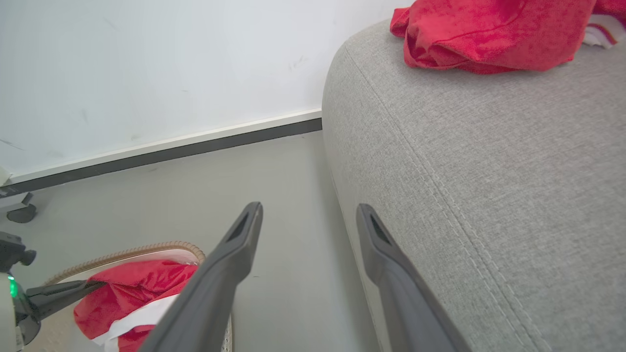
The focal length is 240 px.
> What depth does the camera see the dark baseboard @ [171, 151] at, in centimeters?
70.6 centimeters
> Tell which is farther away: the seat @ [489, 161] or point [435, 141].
Point [435, 141]
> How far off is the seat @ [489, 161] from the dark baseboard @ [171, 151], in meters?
0.778 meters
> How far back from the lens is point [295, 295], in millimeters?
437 millimeters
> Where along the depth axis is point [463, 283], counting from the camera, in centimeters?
13.2 centimeters
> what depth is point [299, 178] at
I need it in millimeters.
617 millimeters
